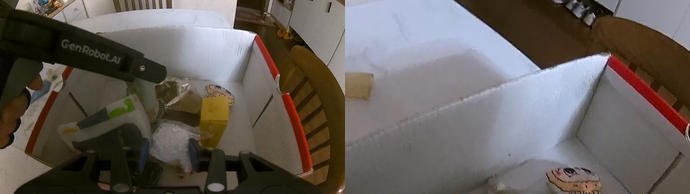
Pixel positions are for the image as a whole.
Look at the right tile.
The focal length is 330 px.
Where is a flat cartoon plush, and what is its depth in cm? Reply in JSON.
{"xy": [576, 191], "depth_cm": 27.2}
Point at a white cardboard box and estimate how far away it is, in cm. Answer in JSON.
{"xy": [429, 154], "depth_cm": 21.4}
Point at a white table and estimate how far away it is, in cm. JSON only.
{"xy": [412, 36], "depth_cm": 42.0}
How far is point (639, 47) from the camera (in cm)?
54.6
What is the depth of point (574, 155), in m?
0.339
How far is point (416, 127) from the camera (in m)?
0.189
